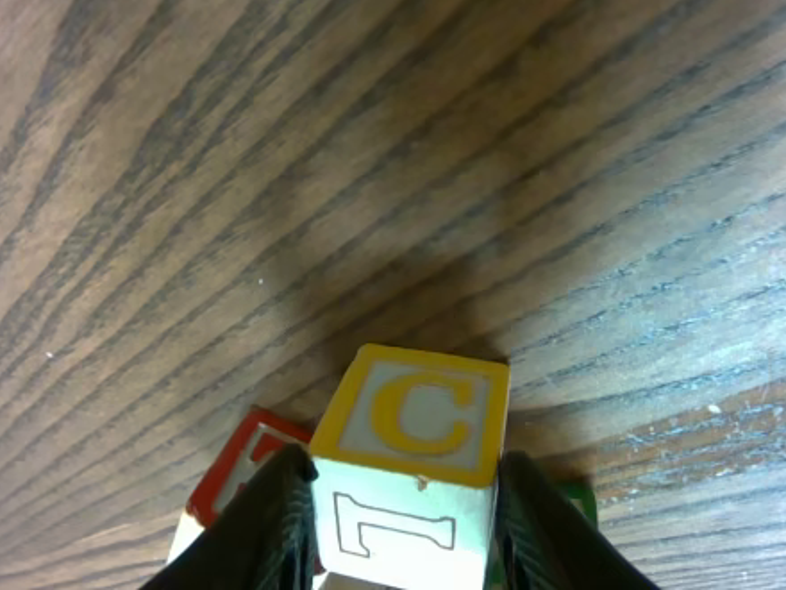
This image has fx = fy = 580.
Operator: How far is the yellow-topped letter cube from my fingertips? No need to be exact.
Robot: About 8 mm
